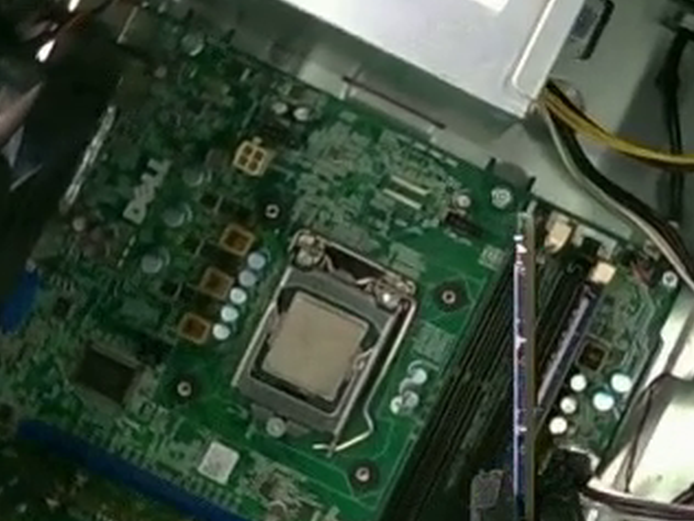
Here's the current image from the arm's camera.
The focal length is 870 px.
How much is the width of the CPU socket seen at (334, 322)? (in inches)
about 1.9 inches

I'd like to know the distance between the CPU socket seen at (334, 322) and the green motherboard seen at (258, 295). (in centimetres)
about 3.1 centimetres

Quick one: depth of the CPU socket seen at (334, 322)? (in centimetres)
about 32.5 centimetres

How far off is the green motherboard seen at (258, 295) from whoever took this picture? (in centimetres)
about 32.9 centimetres

